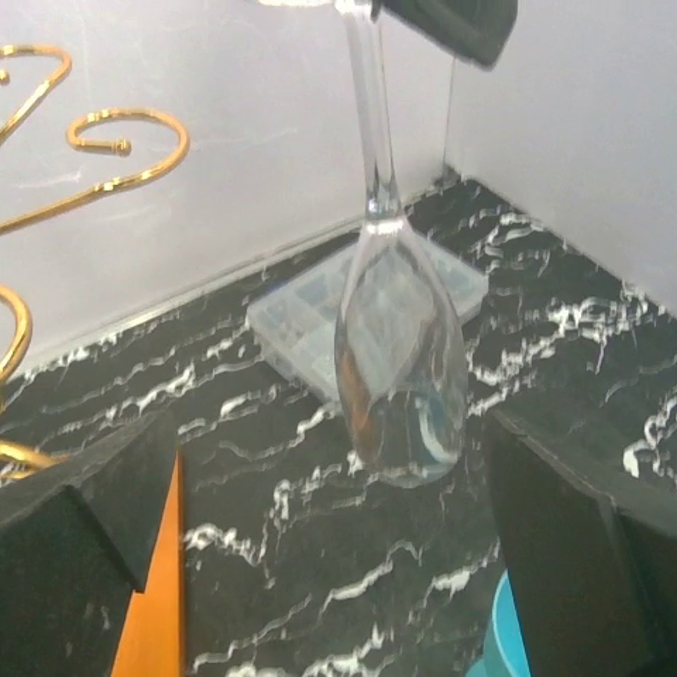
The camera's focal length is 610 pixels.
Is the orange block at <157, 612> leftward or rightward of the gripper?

Left!

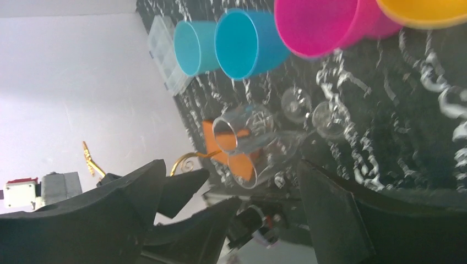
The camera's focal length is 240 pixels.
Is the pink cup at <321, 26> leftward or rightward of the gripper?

Right!

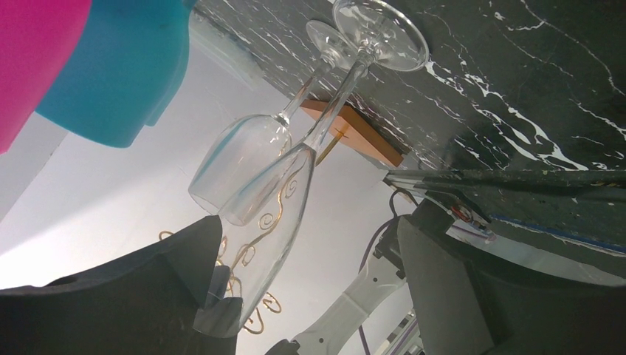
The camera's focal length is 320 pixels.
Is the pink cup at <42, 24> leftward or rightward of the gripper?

Left!

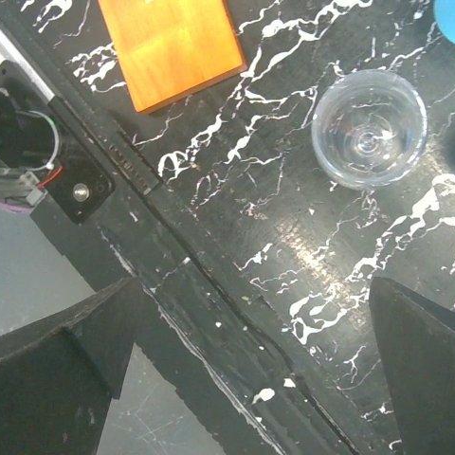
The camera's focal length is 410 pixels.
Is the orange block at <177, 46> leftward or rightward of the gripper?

Left!

